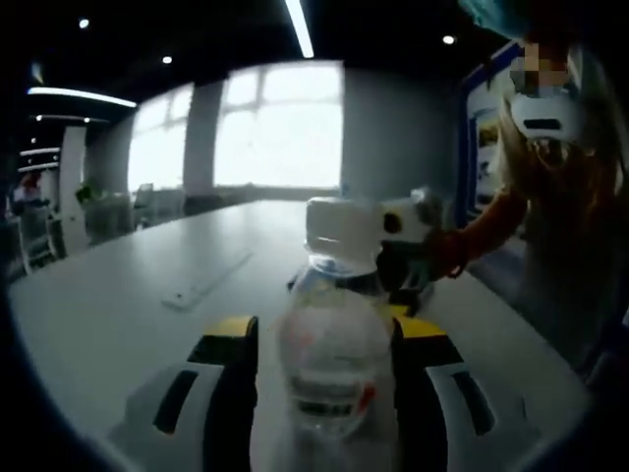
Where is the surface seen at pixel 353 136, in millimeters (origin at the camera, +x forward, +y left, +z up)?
(2307, -369, 1135)

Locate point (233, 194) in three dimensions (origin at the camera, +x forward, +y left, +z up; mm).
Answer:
(2515, 1159, 478)

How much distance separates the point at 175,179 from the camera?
259.1cm

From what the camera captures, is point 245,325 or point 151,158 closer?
point 245,325

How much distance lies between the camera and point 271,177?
250.7 cm

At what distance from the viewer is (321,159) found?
242.7cm

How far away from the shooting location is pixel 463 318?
0.251 meters

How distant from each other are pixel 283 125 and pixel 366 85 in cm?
118.6

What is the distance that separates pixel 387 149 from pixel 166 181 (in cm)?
331.6

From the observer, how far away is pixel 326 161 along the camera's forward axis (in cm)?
243.0

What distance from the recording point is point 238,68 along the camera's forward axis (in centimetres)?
220.7

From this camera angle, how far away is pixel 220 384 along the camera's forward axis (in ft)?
0.170

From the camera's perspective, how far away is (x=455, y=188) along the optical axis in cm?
226.5

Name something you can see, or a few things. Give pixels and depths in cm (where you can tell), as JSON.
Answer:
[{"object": "strip", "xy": [206, 285], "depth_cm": 31.9}, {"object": "clear water bottle", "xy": [334, 344]}]

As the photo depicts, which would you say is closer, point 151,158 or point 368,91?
point 368,91

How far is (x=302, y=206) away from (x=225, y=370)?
1650 millimetres

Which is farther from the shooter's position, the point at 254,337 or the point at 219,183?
the point at 219,183

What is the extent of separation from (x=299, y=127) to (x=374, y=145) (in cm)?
95.6
